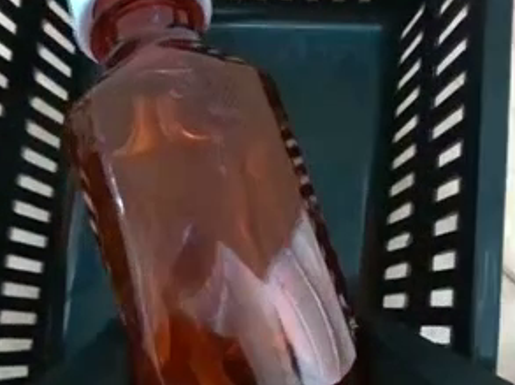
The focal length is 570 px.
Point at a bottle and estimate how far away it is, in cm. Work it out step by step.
Location: (178, 139)
Edges: (87, 207), (293, 152)
Apparent size = sqrt((293 - 87)**2 + (207 - 152)**2) = 213 px
True size ~ 3.8 cm
Distance from the camera = focal length * true size / apparent size = 570 * 3.8 / 213 = 10.2 cm
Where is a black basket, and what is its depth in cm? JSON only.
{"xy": [369, 18], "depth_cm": 15.5}
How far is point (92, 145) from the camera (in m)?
0.102
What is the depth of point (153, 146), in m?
0.098
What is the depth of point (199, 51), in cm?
10.5
